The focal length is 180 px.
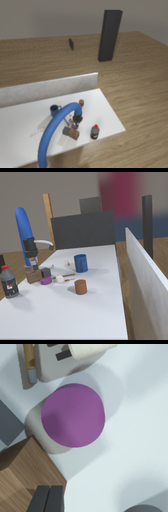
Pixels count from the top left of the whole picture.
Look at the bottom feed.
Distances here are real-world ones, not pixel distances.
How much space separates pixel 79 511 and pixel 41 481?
0.333 ft

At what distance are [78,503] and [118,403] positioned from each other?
0.490 feet

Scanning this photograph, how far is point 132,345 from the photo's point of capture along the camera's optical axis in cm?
16.8

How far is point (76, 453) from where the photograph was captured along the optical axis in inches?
8.54

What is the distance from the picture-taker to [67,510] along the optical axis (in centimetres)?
25.4

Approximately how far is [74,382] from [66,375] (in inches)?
0.42

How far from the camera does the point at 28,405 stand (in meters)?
0.197

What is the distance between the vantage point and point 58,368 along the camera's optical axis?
0.180 meters

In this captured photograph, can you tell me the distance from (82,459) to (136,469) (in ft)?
0.220

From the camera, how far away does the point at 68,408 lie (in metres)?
0.172

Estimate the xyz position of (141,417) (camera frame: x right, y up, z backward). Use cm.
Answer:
(6.2, 1.2, -19.4)

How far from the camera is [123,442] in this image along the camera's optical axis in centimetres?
20.7

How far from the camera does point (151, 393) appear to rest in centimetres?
18.3

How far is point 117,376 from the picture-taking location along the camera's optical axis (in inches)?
7.06

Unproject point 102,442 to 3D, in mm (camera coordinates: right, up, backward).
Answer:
(21, -17, -209)

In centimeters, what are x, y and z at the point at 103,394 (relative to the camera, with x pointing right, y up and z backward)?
(2.1, 3.5, -18.7)
